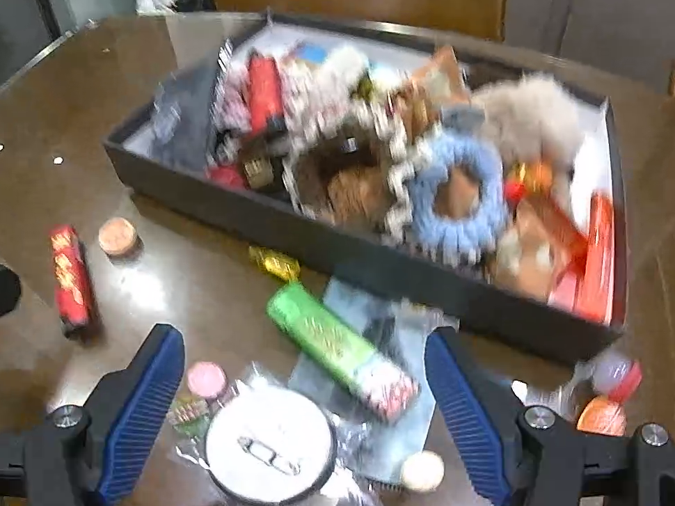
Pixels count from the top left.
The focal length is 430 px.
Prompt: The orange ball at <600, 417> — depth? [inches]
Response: About 5.7 in

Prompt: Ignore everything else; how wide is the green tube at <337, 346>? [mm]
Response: About 24 mm

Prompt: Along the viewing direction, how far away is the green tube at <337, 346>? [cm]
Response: About 19.1 cm

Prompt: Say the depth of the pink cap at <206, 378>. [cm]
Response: About 19.0 cm

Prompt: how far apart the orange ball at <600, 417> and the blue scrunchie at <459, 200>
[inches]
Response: About 5.1 in

